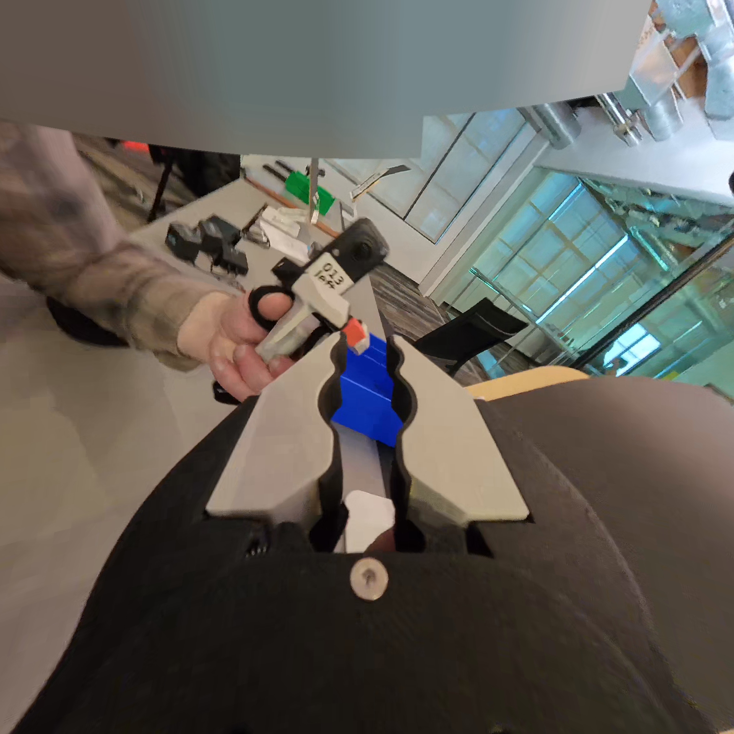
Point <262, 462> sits 7 cm from the camera.
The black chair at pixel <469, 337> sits 139 cm from the camera.
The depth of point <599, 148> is 356 cm.
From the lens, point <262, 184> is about 162 cm away.
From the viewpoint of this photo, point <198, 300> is 31 cm away.
